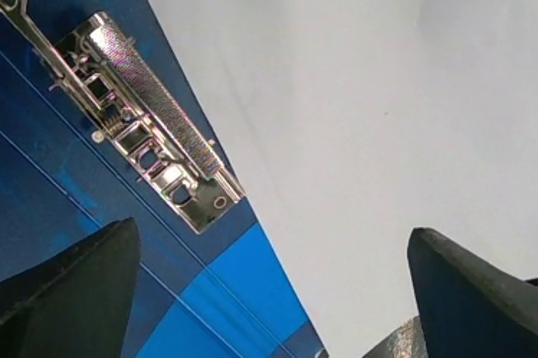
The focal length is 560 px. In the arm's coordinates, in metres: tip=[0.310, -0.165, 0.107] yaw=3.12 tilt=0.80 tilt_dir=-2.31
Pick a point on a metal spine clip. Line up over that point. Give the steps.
Metal spine clip: at (95, 63)
Where the gripper would land: (148, 157)
Offset right in the picture ~ -0.019 m
Offset up in the picture ~ 0.038 m
Picture right, in the arm's axes = (cos(yaw), sin(yaw)) = (cos(3.12), sin(3.12)) = (-1.000, 0.022)
Picture up, in the arm's axes = (-sin(yaw), cos(yaw)) = (-0.022, -1.000)
Move = offset right * picture right + offset up * picture up = -0.019 * (-1.000, 0.022) + 0.038 * (-0.022, -1.000) = (0.018, -0.038) m
Target = tip + move = (0.310, -0.165) + (0.018, -0.038) = (0.328, -0.203) m
Distance to move = sqrt(0.018**2 + (-0.038)**2) = 0.042 m
Already lined up (within 0.02 m)? 0.042 >= 0.02, so no
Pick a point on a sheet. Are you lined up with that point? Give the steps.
Sheet: at (394, 2)
Where the gripper would land: (148, 157)
Offset right in the picture ~ 0.111 m
Offset up in the picture ~ 0.059 m
Picture right, in the arm's axes = (cos(yaw), sin(yaw)) = (cos(3.12), sin(3.12)) = (-1.000, 0.022)
Picture up, in the arm's axes = (-sin(yaw), cos(yaw)) = (-0.022, -1.000)
Move = offset right * picture right + offset up * picture up = 0.111 * (-1.000, 0.022) + 0.059 * (-0.022, -1.000) = (-0.112, -0.057) m
Target = tip + move = (0.310, -0.165) + (-0.112, -0.057) = (0.198, -0.222) m
Distance to move = sqrt((-0.112)**2 + (-0.057)**2) = 0.126 m
Lined up (within 0.02 m)? 0.126 >= 0.02, so no
